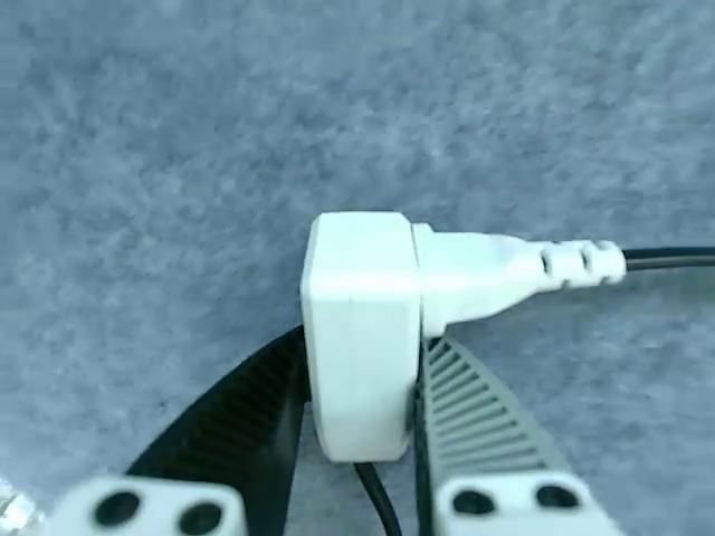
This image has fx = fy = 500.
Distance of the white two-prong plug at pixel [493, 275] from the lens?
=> About 96mm
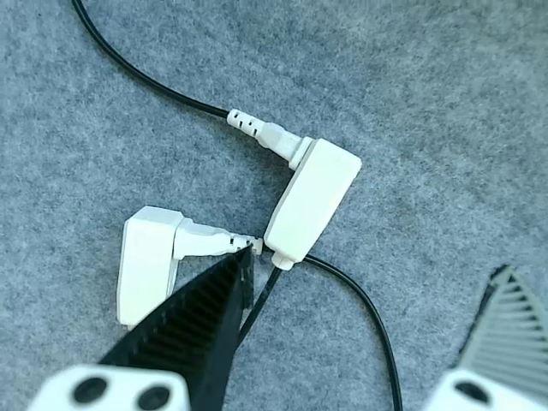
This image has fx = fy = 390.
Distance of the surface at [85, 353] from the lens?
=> About 200mm
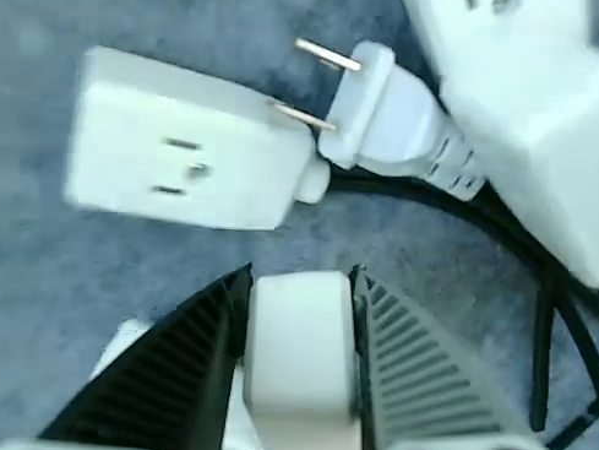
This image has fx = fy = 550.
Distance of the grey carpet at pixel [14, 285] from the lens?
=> About 156mm
